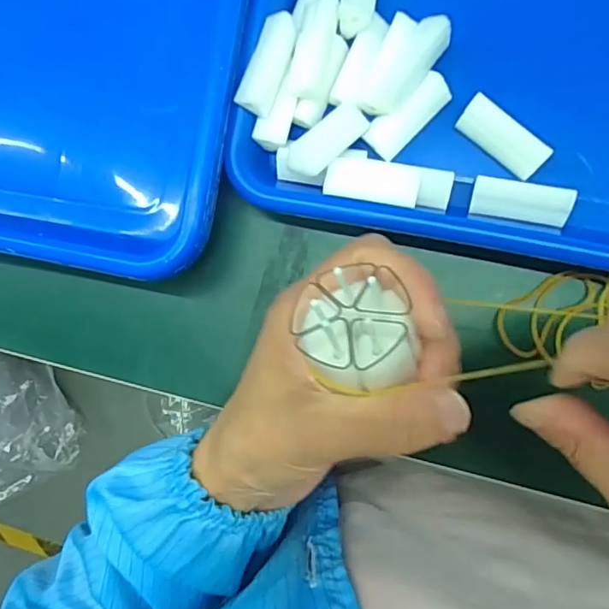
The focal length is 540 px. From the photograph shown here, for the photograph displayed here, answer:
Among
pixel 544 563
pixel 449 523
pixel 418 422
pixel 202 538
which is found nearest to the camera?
pixel 418 422

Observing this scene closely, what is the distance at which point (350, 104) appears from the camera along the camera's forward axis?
0.28 meters

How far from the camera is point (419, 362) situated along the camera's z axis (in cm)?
19.2

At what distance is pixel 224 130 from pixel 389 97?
0.09 meters

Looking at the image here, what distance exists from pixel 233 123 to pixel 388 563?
222 mm

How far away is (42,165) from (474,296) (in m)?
0.25

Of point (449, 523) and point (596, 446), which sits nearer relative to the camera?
point (596, 446)

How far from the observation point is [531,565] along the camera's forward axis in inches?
9.96

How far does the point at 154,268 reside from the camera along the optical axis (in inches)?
10.51

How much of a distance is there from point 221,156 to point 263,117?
0.03 metres

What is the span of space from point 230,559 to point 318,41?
0.819 ft

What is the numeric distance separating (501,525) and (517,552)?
2.7cm

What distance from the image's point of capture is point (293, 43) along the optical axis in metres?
0.27

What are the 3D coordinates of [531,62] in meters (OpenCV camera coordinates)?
(0.118, -0.126, 0.287)

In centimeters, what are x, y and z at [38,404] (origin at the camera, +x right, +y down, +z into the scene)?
(-47.3, 17.7, 94.5)

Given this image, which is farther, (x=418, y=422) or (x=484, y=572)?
(x=484, y=572)

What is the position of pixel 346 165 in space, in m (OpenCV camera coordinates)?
(0.021, -0.069, 0.270)

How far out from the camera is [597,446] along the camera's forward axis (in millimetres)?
185

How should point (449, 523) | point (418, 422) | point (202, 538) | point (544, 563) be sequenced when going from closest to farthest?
point (418, 422), point (202, 538), point (544, 563), point (449, 523)

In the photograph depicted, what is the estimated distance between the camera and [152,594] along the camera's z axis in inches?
9.42

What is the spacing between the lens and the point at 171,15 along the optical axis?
29.0 cm

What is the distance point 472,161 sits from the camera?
0.922 ft

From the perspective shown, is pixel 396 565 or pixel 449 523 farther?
pixel 449 523
